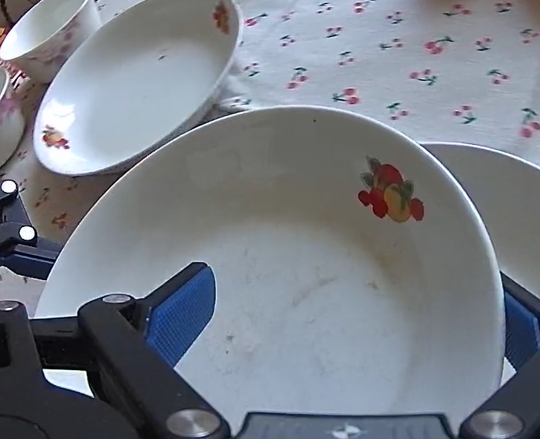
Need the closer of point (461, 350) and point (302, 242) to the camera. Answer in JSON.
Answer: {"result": "point (461, 350)"}
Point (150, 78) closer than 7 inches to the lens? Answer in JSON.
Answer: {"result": false}
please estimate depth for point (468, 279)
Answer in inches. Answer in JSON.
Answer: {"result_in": 4.8}
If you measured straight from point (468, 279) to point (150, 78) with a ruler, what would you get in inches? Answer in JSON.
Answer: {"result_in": 12.8}
